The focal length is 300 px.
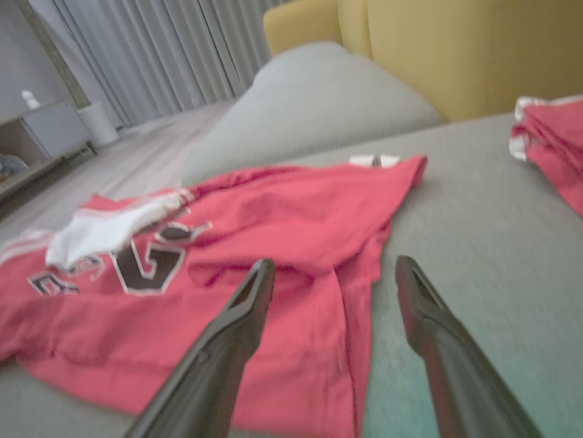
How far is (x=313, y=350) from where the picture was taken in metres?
0.143

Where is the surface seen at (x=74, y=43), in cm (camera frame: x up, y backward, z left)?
(179.0, -339.7, 221.1)

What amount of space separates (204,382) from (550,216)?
23.1 centimetres

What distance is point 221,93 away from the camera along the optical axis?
356.2 cm

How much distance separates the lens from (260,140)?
0.614 m

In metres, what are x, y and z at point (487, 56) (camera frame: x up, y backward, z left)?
(0.256, -0.447, -0.307)

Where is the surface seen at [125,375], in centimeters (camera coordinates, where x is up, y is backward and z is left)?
(-8.9, -17.5, 9.5)

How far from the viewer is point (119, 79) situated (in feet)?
11.707

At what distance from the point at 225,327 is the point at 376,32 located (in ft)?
4.529

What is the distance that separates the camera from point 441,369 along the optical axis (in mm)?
64

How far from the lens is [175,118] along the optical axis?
3458 millimetres

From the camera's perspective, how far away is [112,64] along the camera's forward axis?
349.0 cm

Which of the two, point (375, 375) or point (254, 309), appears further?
point (375, 375)

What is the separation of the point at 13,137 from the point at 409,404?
3066 millimetres

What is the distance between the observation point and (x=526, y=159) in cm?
23.4

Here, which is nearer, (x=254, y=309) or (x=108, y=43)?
(x=254, y=309)

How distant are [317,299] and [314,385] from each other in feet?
0.154

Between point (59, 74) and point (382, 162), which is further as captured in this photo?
point (59, 74)

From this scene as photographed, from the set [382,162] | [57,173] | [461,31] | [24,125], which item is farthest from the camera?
[57,173]

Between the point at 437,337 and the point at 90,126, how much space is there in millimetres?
3584

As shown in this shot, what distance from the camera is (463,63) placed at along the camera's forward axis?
49.2cm

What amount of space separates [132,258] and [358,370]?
193mm

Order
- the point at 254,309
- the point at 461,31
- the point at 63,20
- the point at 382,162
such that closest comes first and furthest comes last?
the point at 254,309, the point at 382,162, the point at 461,31, the point at 63,20
